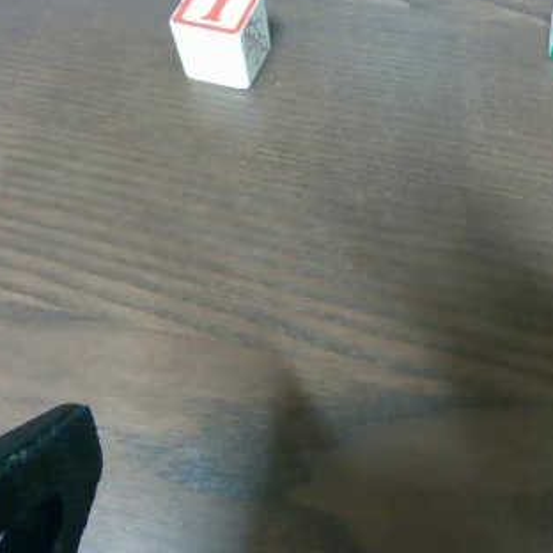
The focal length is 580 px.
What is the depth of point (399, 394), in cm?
18.6
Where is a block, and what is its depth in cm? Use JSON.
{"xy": [220, 27], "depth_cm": 22.7}
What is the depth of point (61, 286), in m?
0.20
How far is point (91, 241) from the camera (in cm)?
21.2
